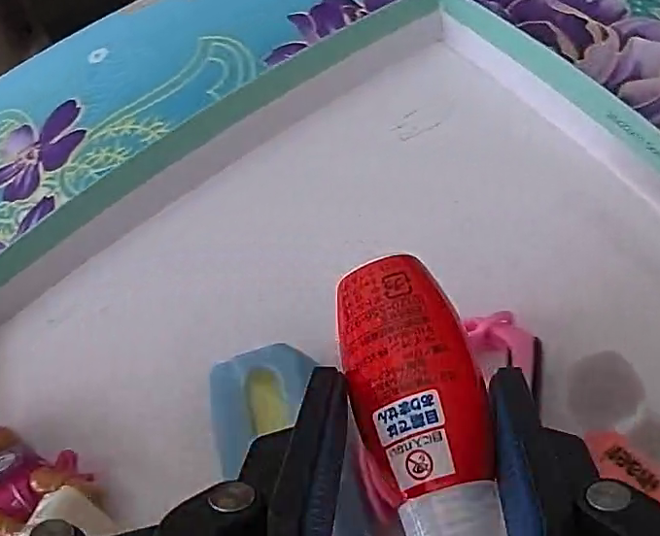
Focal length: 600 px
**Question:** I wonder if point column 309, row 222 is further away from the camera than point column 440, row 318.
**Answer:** Yes

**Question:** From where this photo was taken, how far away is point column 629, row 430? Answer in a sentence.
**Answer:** It's roughly 15.7 centimeters from the lens.

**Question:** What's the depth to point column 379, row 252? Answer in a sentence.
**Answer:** The depth is 21.2 centimeters.

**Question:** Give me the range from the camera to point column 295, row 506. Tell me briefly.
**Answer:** About 8.2 centimeters from the camera.

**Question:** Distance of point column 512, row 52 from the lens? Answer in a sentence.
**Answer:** That's 22.2 centimeters.

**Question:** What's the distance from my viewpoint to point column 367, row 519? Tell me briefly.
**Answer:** Looks like 15.4 centimeters.

